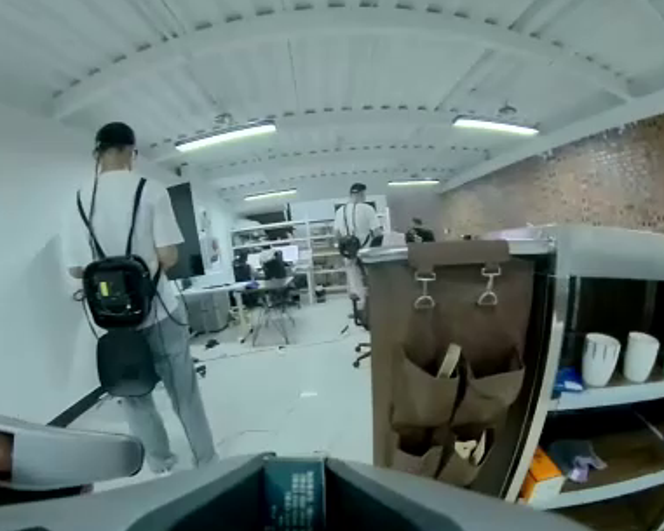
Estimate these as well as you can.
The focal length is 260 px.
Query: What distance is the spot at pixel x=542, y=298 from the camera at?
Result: 37.3 centimeters
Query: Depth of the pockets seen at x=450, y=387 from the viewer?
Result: 36.7 centimeters
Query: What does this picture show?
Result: A wide-angle view of a white-walled workspace with two people seen from behind, a brown hanging organizer in the foreground and shelves on the right.
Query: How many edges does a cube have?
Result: 12 edges
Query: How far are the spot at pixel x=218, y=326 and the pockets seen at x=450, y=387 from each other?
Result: 383.0 centimeters
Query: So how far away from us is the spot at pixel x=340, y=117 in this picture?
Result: 342.0 centimeters
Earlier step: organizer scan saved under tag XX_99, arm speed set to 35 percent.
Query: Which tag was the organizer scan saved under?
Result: XX_99
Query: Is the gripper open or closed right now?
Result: I can't tell for sure from this view.
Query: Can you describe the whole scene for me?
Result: It's a bright room with a white ceiling, strip lights and a brick-patterned wall on the right. Two people in white T-shirts and dark caps stand with their backs to the camera, with desks and shelving further back. Up close there's a brown fabric organizer hanging from metal clips, next to shelves with two white cups.
